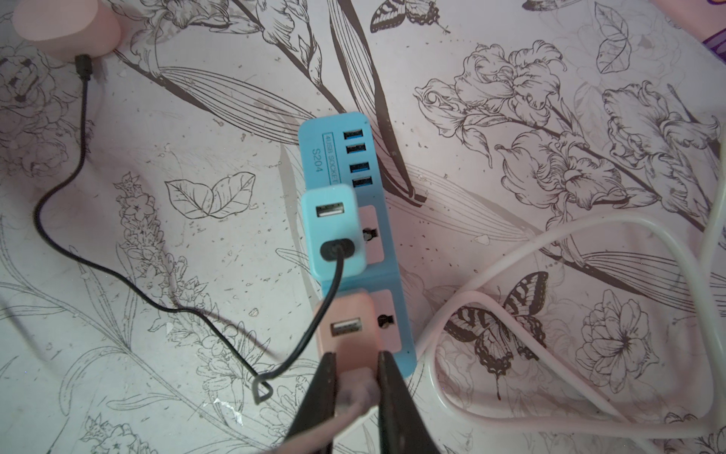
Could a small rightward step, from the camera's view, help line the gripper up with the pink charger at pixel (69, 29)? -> no
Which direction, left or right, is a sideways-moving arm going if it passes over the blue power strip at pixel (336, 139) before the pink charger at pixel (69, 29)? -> left
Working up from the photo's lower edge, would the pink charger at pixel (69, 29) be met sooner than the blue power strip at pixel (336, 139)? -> no
